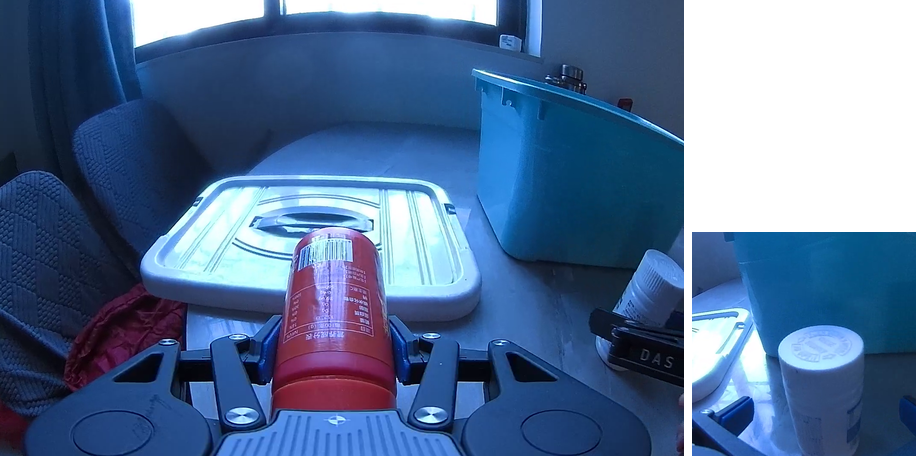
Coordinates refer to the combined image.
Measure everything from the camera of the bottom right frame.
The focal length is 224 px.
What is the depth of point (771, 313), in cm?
23.3
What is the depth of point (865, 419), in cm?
18.2
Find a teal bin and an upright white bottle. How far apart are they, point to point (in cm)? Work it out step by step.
Teal bin: at (860, 278), depth ≈ 20.5 cm
Upright white bottle: at (821, 377), depth ≈ 10.4 cm
Offset across the image ≈ 8.5 cm
Depth offset = 20.5 - 10.4 = 10.1 cm
Straight-line distance = √(offset across the image² + depth offset²) = √(8.5² + 10.1²) = 13.2 cm
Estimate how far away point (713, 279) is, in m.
0.764
